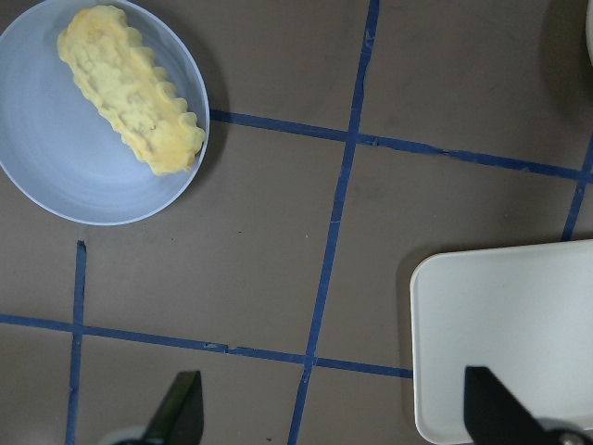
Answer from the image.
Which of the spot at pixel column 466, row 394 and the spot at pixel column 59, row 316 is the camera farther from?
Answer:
spot at pixel column 59, row 316
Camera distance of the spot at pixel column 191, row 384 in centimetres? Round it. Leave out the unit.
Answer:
13
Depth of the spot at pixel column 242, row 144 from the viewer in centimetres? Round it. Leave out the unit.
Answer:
41
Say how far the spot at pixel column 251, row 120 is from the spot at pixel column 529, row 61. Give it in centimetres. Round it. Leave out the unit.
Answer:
26
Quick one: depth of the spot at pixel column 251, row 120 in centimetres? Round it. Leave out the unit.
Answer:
41
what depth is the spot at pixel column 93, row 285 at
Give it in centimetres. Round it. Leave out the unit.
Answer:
44
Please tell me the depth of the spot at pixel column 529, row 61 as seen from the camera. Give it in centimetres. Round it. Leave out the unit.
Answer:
40
